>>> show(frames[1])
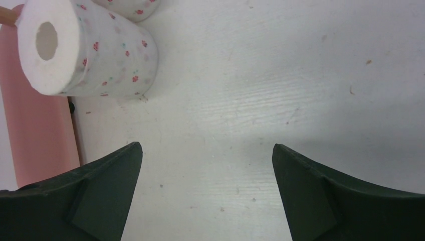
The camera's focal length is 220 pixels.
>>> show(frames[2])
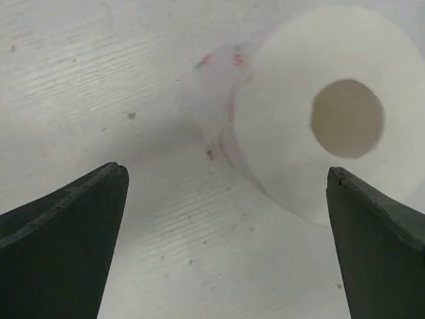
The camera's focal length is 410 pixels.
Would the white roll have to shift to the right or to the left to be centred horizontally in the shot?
Left
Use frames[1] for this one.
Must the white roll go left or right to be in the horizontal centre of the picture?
Right
